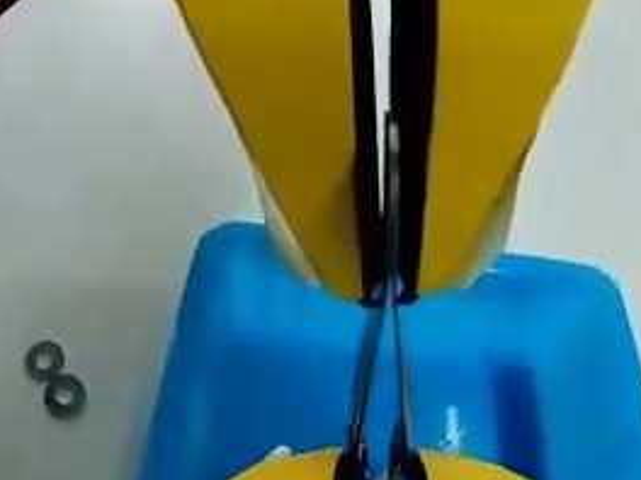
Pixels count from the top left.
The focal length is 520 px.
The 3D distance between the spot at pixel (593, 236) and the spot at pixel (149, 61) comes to 27 cm.
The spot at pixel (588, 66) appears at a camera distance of 34 cm.
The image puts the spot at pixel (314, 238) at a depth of 6 cm.
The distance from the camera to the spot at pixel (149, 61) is 28 cm.
